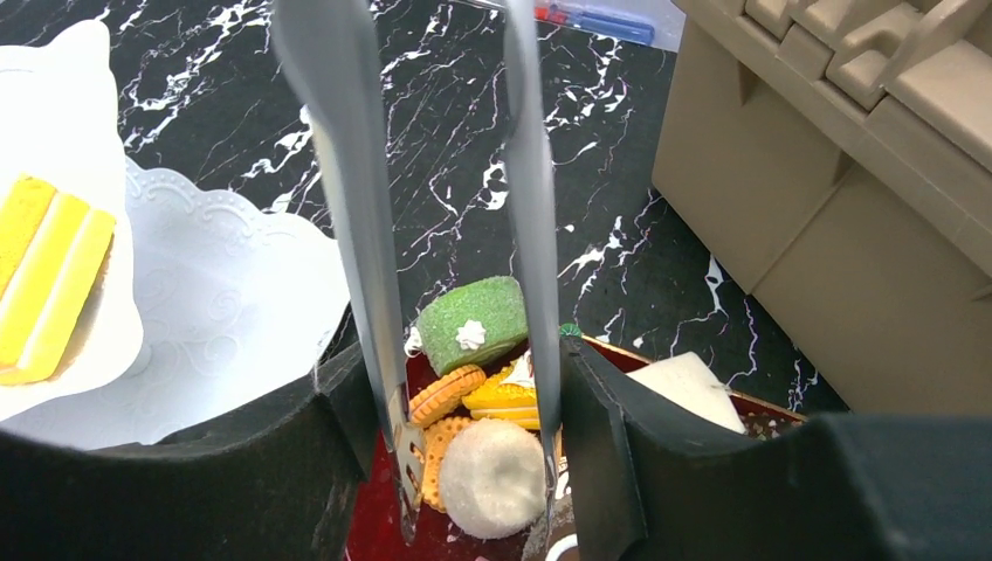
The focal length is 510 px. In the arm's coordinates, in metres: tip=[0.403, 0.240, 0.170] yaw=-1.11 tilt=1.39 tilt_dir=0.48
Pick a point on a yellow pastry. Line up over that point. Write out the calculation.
Yellow pastry: at (56, 233)
Going straight down, the gripper lands at: (470, 345)
Offset right in the picture ≈ -0.146 m
Offset up in the picture ≈ 0.045 m
Picture right, in the arm's axes = (cos(yaw), sin(yaw)) = (cos(-1.11), sin(-1.11)) = (0.445, -0.896)
Picture up, in the arm's axes = (-sin(yaw), cos(yaw)) = (0.896, 0.445)
Move = offset right * picture right + offset up * picture up = -0.146 * (0.445, -0.896) + 0.045 * (0.896, 0.445) = (-0.025, 0.151) m
Goal = tip + move = (0.403, 0.240) + (-0.025, 0.151) = (0.378, 0.391) m
Distance to move = sqrt((-0.025)^2 + 0.151^2) = 0.153 m
Already lined up (within 0.02 m)? 0.153 >= 0.02, so no
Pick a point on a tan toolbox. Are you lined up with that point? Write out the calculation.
Tan toolbox: at (825, 160)
Going straight down, the gripper lands at: (470, 345)
Offset right in the picture ≈ 0.139 m
Offset up in the picture ≈ 0.084 m
Picture right, in the arm's axes = (cos(yaw), sin(yaw)) = (cos(-1.11), sin(-1.11)) = (0.445, -0.896)
Picture up, in the arm's axes = (-sin(yaw), cos(yaw)) = (0.896, 0.445)
Move = offset right * picture right + offset up * picture up = 0.139 * (0.445, -0.896) + 0.084 * (0.896, 0.445) = (0.137, -0.087) m
Goal = tip + move = (0.403, 0.240) + (0.137, -0.087) = (0.540, 0.153) m
Distance to move = sqrt(0.137^2 + (-0.087)^2) = 0.162 m
Lined up (within 0.02 m)? 0.162 >= 0.02, so no
